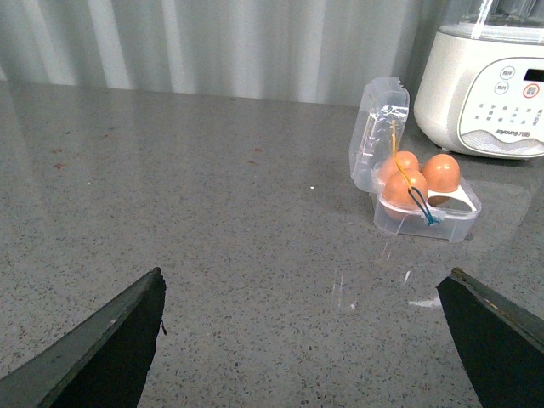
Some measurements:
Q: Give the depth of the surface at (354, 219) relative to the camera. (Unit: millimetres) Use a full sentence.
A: The surface at (354, 219) has a depth from the camera of 364 mm.
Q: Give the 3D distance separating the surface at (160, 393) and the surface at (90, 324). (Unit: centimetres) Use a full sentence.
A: The vector from the surface at (160, 393) to the surface at (90, 324) has a length of 15.5 cm.
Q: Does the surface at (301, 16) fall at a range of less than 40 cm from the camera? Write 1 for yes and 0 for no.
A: 0
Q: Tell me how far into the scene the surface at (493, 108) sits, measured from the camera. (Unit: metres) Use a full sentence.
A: The surface at (493, 108) appears at a camera distance of 0.457 m.
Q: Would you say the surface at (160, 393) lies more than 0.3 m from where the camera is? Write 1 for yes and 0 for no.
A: 0
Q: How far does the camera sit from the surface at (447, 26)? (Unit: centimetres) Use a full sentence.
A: The z-distance from the camera to the surface at (447, 26) is 51.2 cm.
